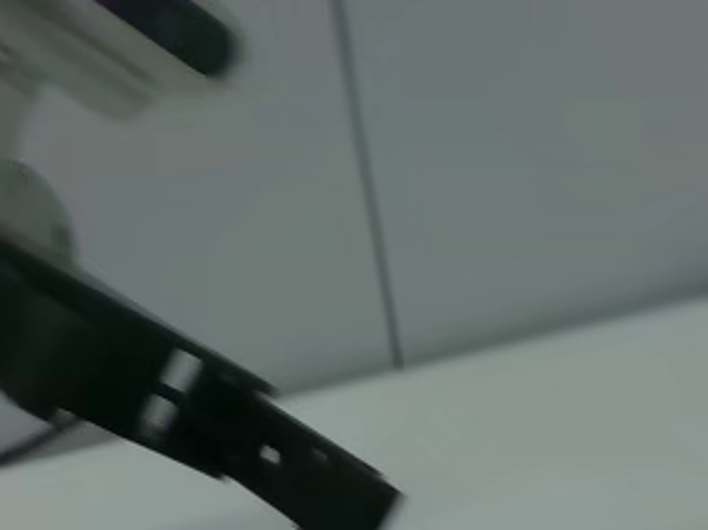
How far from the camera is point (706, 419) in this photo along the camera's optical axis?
0.723 meters

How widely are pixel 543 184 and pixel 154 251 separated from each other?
0.231m

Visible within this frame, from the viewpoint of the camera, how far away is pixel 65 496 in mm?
752

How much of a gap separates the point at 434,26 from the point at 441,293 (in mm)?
153

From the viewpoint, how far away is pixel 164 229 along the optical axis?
0.826 metres

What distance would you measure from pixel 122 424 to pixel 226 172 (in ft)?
1.401

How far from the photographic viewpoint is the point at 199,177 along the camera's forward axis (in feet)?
2.708

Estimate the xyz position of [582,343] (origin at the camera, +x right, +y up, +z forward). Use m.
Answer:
(0.132, -0.045, 0.866)

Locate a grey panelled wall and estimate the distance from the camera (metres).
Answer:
(647, 30), 0.884 metres

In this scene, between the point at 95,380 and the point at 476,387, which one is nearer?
the point at 95,380

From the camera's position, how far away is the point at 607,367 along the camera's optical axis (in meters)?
0.816

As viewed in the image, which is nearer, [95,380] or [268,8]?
[95,380]

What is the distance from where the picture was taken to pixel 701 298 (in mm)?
915

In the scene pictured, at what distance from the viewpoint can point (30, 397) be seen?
1.315 ft

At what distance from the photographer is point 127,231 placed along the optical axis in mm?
820

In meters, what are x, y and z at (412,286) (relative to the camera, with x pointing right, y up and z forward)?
(0.034, -0.012, 0.873)

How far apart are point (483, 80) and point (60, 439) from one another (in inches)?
12.35
